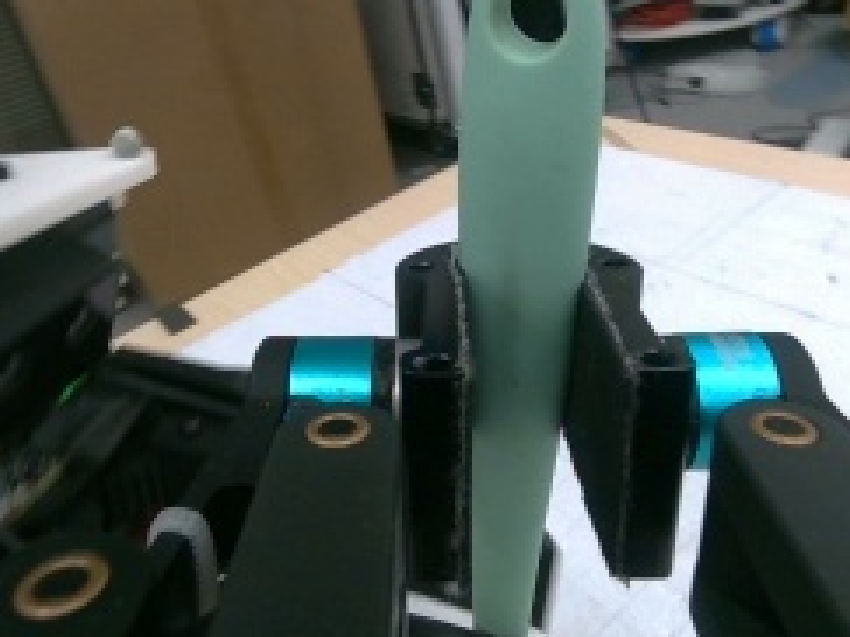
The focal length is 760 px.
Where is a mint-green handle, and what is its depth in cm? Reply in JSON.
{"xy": [529, 281], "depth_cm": 9.7}
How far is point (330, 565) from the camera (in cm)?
5.3
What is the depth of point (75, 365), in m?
0.161
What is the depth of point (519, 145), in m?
0.089
